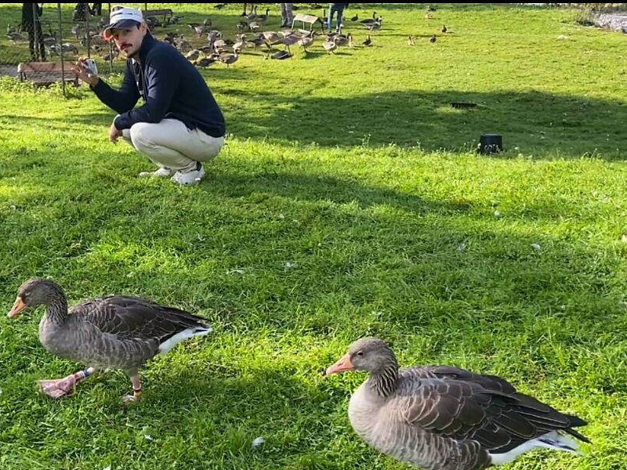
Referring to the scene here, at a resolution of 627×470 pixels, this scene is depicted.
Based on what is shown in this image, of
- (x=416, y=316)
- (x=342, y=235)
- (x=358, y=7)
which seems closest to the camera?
(x=416, y=316)

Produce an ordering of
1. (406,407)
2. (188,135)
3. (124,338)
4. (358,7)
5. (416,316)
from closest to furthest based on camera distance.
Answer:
(406,407), (124,338), (416,316), (188,135), (358,7)

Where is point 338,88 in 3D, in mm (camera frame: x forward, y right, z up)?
(14127, 531, 3162)

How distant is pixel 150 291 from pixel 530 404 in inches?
92.7

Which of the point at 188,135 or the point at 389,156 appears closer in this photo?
the point at 188,135

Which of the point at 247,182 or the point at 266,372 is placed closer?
the point at 266,372

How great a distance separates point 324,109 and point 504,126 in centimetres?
321

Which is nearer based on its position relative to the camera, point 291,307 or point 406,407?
point 406,407

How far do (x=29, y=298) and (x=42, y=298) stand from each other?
72 mm

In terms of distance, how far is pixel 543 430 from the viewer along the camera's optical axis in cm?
250

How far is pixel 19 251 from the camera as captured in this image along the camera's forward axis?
4.46 metres

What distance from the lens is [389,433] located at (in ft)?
8.19

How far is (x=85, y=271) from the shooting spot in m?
4.23

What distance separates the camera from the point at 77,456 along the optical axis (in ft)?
9.13

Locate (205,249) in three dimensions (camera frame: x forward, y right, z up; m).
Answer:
(4.58, -0.75, -0.10)

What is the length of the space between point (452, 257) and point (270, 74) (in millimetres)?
12523

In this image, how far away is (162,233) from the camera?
15.7 ft

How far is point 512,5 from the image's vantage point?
29.2m

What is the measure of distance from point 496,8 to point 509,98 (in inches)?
705

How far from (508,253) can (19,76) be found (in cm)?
1233

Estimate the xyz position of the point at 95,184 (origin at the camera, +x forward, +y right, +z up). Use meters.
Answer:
(5.71, -1.90, 0.44)

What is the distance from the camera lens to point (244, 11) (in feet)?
94.4

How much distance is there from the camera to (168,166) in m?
5.91
